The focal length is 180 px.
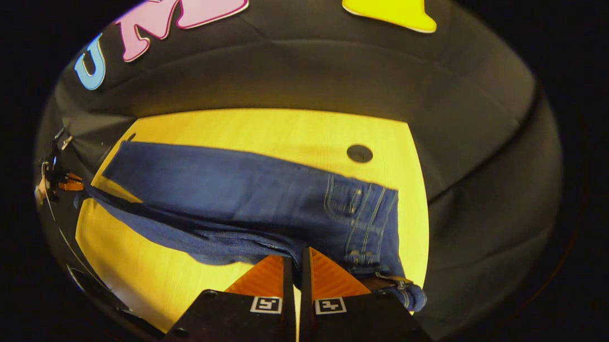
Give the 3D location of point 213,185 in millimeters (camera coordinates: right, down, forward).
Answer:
(-154, 27, 273)

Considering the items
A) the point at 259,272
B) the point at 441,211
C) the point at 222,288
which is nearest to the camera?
the point at 259,272

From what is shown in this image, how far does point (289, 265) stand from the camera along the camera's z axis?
0.11m

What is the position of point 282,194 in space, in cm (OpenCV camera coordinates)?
(-3.3, 4.1, 26.6)

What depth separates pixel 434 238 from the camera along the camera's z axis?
0.39m

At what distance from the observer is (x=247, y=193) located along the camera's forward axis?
0.27 m

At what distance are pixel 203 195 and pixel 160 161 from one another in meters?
0.17

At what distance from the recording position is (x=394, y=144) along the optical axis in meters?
0.34

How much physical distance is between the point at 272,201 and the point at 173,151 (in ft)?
0.88

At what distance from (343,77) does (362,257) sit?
35.2cm

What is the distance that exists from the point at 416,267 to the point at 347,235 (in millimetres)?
139

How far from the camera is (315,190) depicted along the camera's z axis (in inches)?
10.67

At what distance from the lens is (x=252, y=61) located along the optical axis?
0.28m

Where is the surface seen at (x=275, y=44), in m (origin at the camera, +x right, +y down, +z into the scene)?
(-0.044, -0.254, 0.237)

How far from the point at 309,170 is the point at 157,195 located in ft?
0.97

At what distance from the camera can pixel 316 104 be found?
0.39 m

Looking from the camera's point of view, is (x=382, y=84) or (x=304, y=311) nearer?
(x=304, y=311)

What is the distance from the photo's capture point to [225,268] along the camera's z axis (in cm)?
19.7

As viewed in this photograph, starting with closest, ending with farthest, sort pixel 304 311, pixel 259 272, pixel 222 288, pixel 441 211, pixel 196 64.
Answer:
1. pixel 304 311
2. pixel 259 272
3. pixel 222 288
4. pixel 196 64
5. pixel 441 211

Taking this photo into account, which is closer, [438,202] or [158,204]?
[158,204]

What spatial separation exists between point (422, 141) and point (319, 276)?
450mm

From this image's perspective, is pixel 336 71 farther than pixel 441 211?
No

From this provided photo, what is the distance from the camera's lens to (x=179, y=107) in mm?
425
